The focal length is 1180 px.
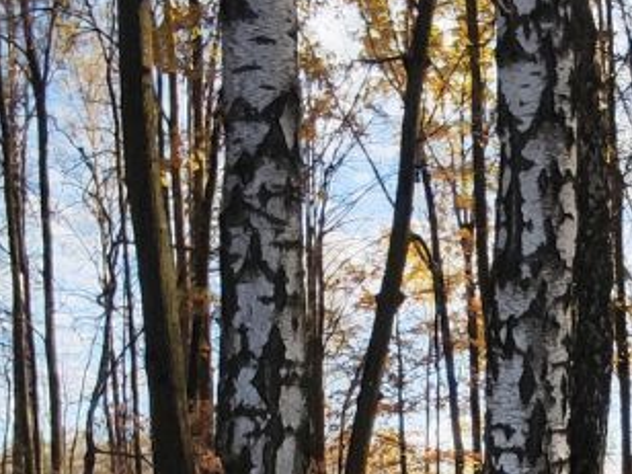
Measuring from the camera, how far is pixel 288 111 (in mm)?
5293

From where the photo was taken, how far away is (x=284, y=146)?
526 cm

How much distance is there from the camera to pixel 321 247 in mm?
19717

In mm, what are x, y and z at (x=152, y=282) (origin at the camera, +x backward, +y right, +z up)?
(-5579, -706, -217)

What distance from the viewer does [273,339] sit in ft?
16.9

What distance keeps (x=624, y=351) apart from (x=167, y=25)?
7.39 meters

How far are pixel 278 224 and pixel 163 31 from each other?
777 centimetres

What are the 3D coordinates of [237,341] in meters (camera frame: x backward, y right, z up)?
(-5.15, -0.31, -0.45)

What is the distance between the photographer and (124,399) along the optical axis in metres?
20.8

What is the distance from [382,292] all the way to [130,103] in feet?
5.70

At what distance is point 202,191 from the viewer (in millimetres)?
14213

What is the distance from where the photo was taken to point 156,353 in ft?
18.2

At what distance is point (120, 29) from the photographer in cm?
581

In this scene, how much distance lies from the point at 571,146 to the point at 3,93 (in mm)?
12581

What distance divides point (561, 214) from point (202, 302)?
8452 millimetres

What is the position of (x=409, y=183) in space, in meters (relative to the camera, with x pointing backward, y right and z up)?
(-6.34, 0.52, 0.28)

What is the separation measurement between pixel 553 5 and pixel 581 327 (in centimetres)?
137

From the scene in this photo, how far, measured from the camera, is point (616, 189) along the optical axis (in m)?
11.2
